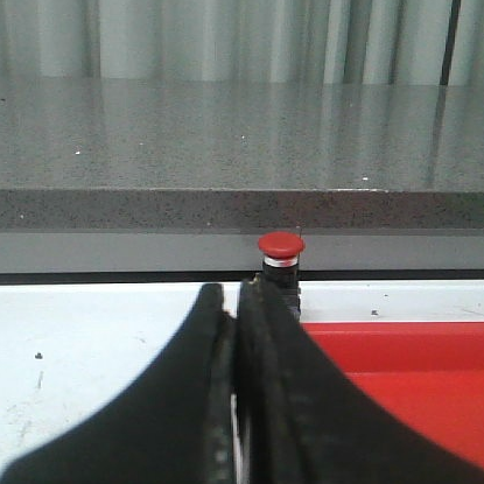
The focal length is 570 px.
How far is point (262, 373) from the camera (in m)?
0.09
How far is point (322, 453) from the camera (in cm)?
6.2
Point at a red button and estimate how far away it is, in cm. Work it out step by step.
Location: (280, 243)
Edge pixels: (258, 244), (304, 244)
Span in pixels = 304 − 258 = 46 px
Actual span ≈ 3.7 cm
Depth = focal length × actual span / span in pixels = 570 × 3.7 / 46 = 45.8 cm
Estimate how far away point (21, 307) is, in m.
0.51
